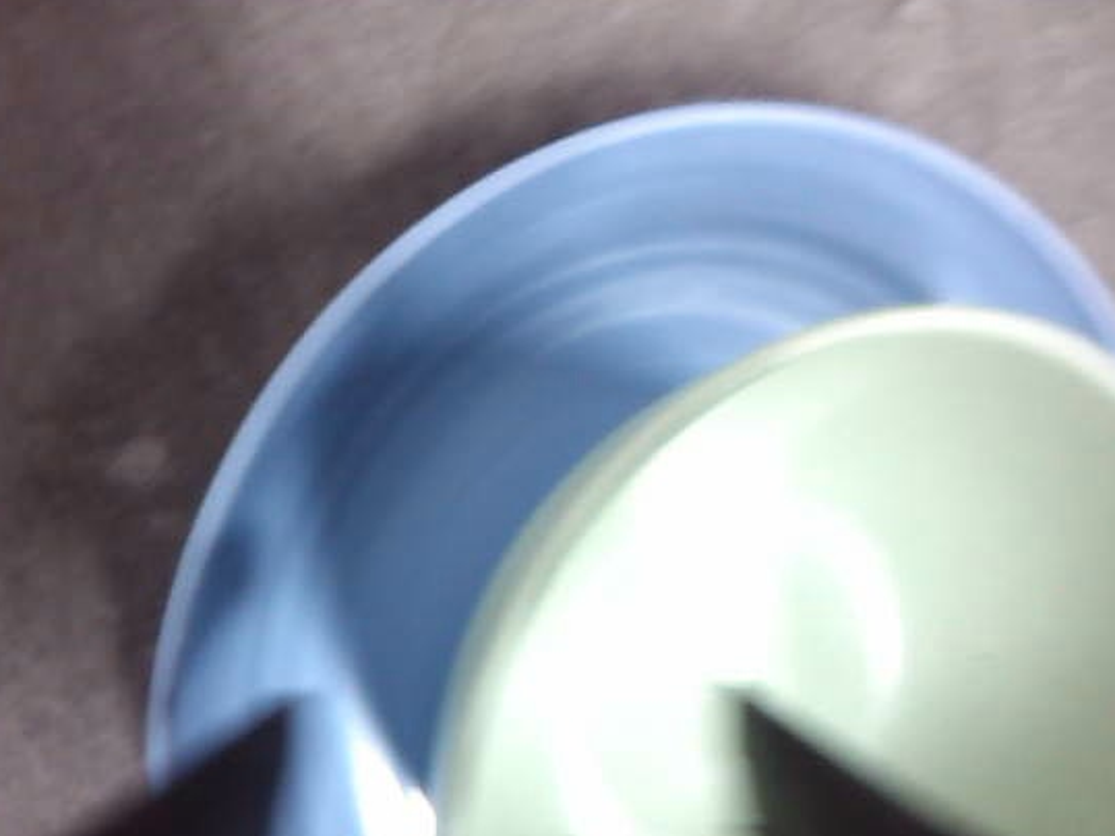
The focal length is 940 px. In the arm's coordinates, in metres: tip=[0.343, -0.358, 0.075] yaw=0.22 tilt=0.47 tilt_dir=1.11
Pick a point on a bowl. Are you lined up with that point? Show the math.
Bowl: at (876, 613)
Spot straight below the gripper: (507, 700)
Gap right in the picture ~ 0.081 m
Gap up in the picture ~ 0.005 m
Picture right, in the arm's axes = (cos(yaw), sin(yaw)) = (cos(0.22), sin(0.22)) = (0.976, 0.218)
Picture up, in the arm's axes = (-sin(yaw), cos(yaw)) = (-0.218, 0.976)
Move = gap right * picture right + gap up * picture up = 0.081 * (0.976, 0.218) + 0.005 * (-0.218, 0.976) = (0.078, 0.023) m
Goal = tip + move = (0.343, -0.358) + (0.078, 0.023) = (0.421, -0.335) m
Distance to move = sqrt(0.078**2 + 0.023**2) = 0.081 m
Lined up (within 0.02 m)? 0.081 >= 0.02, so no
